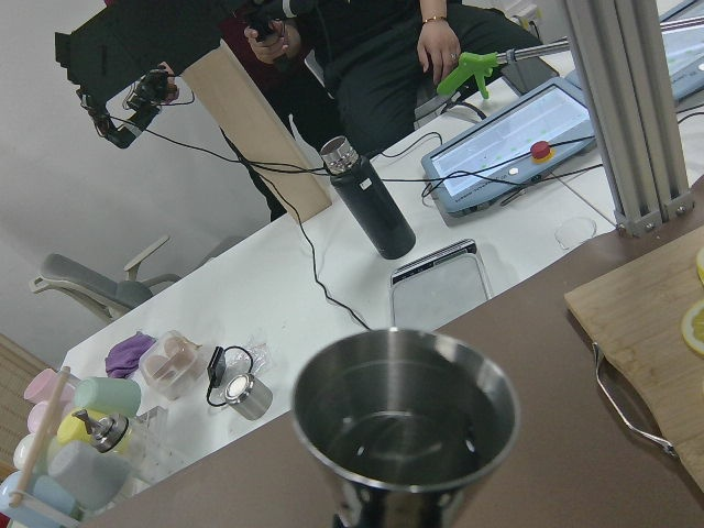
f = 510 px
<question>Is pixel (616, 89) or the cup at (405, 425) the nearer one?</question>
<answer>The cup at (405, 425).</answer>
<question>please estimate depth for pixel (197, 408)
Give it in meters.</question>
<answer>0.891 meters.</answer>
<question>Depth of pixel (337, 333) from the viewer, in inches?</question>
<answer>33.0 inches.</answer>
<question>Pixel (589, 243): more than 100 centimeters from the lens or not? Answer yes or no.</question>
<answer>No.</answer>
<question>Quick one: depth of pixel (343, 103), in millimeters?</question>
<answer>1317 millimeters.</answer>
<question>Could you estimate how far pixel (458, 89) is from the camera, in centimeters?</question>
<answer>117.7 centimeters.</answer>
